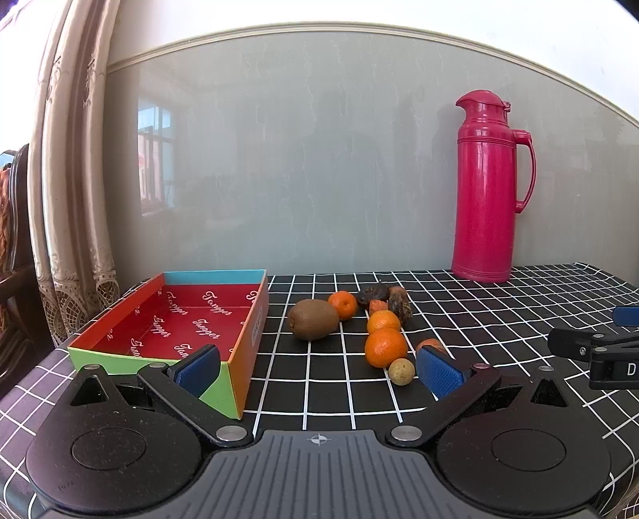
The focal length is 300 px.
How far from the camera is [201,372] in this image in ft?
0.36

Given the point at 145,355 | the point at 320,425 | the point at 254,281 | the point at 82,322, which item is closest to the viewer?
the point at 320,425

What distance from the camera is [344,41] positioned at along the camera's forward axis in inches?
19.16

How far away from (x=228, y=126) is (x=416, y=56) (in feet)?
1.43

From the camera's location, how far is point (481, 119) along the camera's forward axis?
0.45 m

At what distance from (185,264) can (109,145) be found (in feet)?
1.18

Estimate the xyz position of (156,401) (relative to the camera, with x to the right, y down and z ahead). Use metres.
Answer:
(-0.049, 0.038, 0.075)

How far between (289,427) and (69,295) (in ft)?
1.85

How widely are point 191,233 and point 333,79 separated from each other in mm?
441

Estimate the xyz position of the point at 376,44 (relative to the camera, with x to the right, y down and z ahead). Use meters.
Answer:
(0.119, -0.492, 0.488)

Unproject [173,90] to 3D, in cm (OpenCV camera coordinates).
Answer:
(-32.2, -40.6, 50.5)

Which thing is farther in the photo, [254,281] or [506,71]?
[506,71]

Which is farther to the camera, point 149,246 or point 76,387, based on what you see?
point 149,246

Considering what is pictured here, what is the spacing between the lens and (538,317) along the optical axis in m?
0.36

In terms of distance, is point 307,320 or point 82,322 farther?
point 82,322

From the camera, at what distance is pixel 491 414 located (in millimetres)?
61

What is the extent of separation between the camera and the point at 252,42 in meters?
0.48

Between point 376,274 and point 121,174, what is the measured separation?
24.26 inches

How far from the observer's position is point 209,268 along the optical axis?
618 mm

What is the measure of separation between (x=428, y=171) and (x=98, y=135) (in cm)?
71.9

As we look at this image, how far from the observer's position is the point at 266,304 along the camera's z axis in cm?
39.9

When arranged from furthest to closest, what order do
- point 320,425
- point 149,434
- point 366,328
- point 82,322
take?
1. point 82,322
2. point 366,328
3. point 320,425
4. point 149,434

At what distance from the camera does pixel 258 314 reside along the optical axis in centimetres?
32.3
